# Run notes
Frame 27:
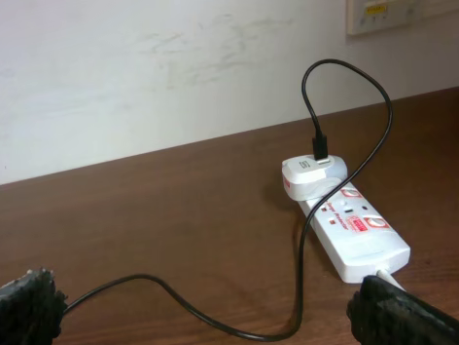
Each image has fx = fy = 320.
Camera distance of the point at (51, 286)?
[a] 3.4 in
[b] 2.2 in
a
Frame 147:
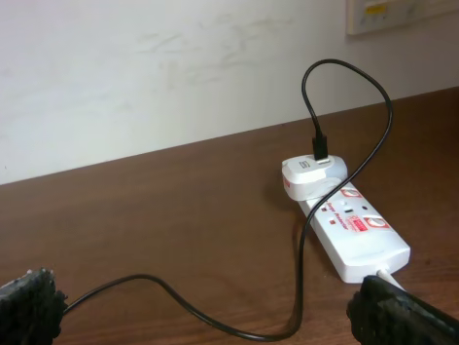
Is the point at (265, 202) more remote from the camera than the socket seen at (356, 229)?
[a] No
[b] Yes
b
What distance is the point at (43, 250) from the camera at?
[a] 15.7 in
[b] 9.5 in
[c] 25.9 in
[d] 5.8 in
a
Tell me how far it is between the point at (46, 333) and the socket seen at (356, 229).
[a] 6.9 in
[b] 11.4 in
b
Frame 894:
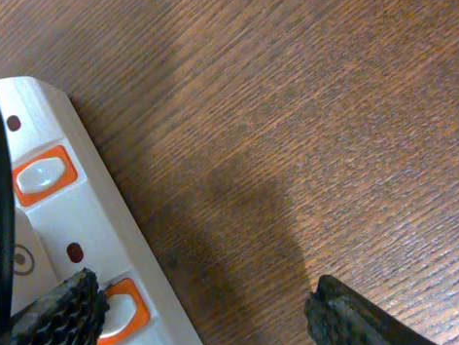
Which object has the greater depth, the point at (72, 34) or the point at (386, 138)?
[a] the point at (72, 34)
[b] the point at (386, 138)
a
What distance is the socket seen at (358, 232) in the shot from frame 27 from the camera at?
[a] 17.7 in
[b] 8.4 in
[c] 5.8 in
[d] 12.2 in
d
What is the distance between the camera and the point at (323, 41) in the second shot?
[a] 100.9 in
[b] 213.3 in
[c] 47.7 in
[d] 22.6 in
d
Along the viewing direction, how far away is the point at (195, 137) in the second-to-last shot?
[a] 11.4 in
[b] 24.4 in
b
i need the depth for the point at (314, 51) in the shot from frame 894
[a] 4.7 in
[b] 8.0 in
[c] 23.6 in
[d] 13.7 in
a
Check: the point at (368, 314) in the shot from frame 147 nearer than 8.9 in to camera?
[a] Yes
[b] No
a
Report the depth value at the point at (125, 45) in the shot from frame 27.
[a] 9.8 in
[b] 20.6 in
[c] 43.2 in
b
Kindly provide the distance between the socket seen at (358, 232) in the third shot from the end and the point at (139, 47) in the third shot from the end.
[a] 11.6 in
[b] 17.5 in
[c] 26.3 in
b
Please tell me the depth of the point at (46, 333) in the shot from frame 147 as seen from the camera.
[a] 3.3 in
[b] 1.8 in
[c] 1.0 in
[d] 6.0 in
a
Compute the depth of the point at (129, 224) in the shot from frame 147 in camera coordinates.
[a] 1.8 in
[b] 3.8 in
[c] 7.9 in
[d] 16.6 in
d
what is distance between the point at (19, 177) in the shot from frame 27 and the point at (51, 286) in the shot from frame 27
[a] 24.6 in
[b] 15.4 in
a
